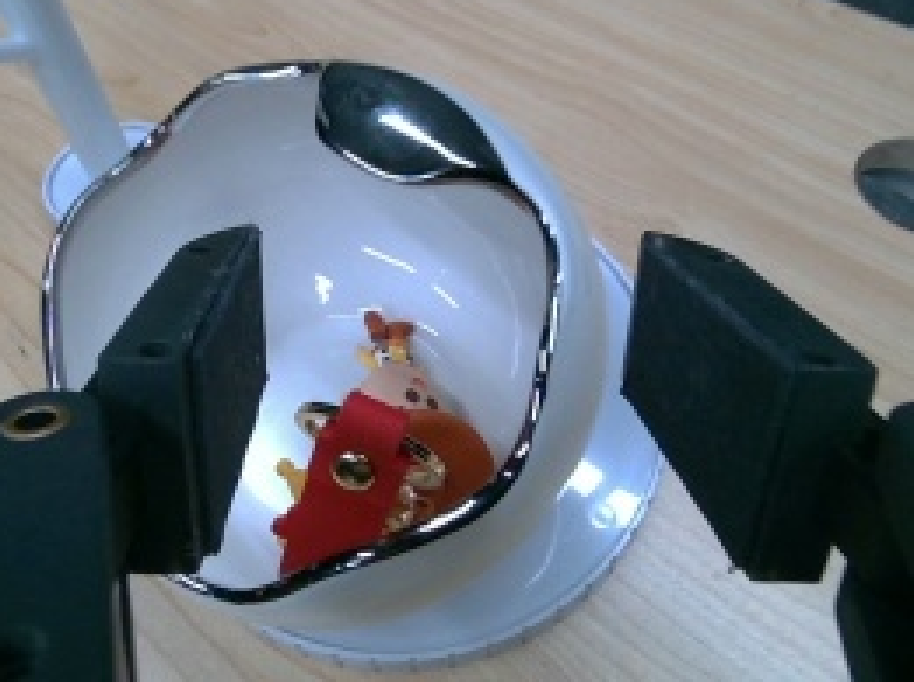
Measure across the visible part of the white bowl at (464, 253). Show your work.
Actual span ≈ 13.5 cm
Edge pixels: (187, 99), (486, 568)
Apparent span = √((486 − 187)² + (568 − 99)²) = 556 px
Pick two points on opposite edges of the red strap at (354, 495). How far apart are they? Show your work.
Actual span ≈ 1.5 cm
Edge pixels: (310, 474), (389, 513)
Apparent span = √((389 − 310)² + (513 − 474)²) = 88 px
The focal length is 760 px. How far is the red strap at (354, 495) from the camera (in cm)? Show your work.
Depth = focal length × actual span / apparent span = 760 × 1.5 / 88 = 13.0 cm
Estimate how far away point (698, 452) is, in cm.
8.7
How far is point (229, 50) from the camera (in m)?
0.365
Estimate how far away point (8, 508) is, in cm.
5.8
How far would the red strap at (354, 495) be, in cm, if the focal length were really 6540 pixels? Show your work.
Depth = focal length × actual span / apparent span = 6540 × 1.5 / 88 = 111.5 cm
